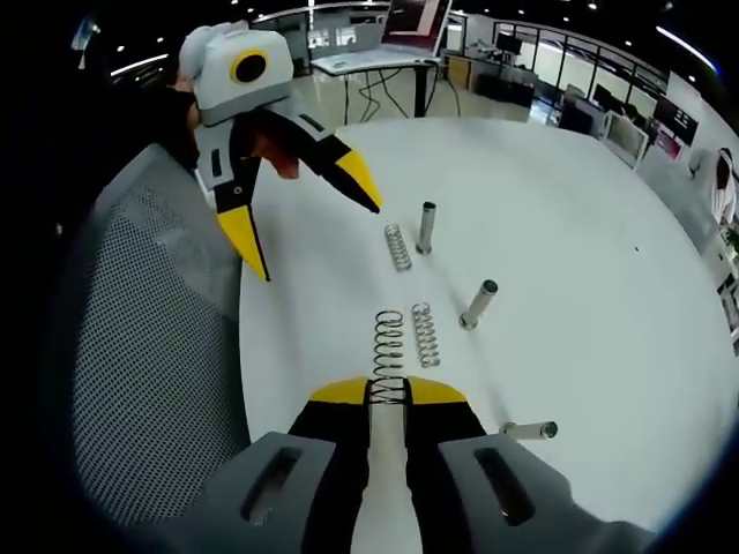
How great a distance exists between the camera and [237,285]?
250 mm

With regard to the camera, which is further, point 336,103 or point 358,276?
point 336,103

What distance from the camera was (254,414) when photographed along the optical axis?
15.3 centimetres

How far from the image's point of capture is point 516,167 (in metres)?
0.36

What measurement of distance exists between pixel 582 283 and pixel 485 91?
4855mm

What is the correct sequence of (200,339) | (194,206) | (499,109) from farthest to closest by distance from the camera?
(499,109) → (194,206) → (200,339)

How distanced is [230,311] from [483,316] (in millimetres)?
255

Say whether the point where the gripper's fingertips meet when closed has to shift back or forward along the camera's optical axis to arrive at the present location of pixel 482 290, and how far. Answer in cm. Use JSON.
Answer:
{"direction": "forward", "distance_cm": 3.1}

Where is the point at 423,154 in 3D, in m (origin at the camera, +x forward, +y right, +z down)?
(0.380, 0.077, -0.204)

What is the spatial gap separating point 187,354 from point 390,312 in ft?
0.61

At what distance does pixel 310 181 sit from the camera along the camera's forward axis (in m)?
0.34

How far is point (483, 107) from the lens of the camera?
9.262 feet

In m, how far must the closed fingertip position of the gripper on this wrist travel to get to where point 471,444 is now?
0.08

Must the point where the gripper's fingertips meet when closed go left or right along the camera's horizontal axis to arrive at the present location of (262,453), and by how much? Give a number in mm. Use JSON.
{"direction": "left", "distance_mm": 35}

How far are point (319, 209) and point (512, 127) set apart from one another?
0.57 meters

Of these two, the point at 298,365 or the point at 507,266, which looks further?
the point at 507,266

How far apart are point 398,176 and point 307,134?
20.4 cm

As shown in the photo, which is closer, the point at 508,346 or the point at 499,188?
the point at 508,346

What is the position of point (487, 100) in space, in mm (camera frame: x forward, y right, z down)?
(3135, 1891, -2971)

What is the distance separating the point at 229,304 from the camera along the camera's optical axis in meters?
0.23

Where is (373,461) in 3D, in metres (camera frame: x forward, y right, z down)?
(0.135, -0.003, 0.134)

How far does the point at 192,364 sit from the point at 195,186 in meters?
0.20

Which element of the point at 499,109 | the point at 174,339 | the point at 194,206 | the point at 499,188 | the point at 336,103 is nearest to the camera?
the point at 174,339

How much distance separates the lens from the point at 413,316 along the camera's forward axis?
20.5 centimetres

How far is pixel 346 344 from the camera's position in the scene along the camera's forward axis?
19.2cm

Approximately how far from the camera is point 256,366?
0.18 meters

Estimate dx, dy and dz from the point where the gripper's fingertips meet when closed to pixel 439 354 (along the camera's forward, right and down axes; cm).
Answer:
(5.8, 4.5, 0.4)
